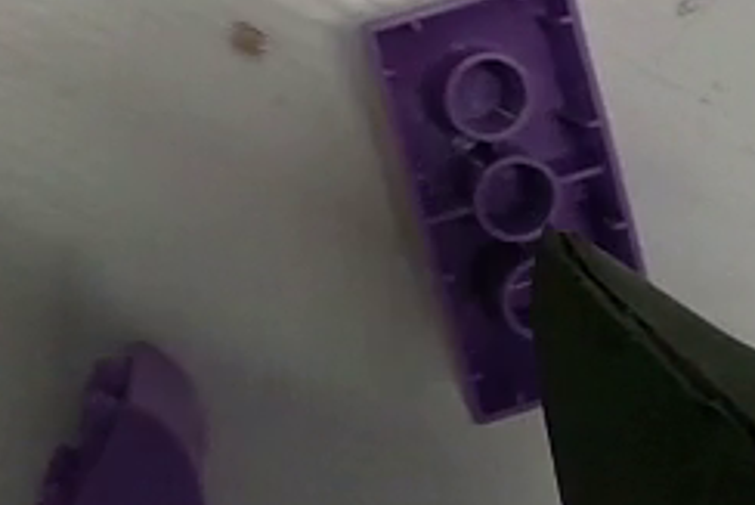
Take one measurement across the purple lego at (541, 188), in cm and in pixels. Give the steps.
Actual size ≈ 3.0 cm
Edges: (422, 221), (616, 168)
Size in the image = √((616 − 422)² + (221 − 168)²) = 201 px
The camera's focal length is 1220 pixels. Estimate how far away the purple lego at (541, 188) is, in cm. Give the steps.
Distance from the camera = focal length × actual size / size in the image = 1220 × 3.0 / 201 = 18.2 cm
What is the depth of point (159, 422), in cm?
17.4
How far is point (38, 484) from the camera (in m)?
0.20
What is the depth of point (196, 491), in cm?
17.5
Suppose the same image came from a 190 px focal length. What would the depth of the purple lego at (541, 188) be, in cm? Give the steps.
Distance from the camera = focal length × actual size / size in the image = 190 × 3.0 / 201 = 2.8 cm
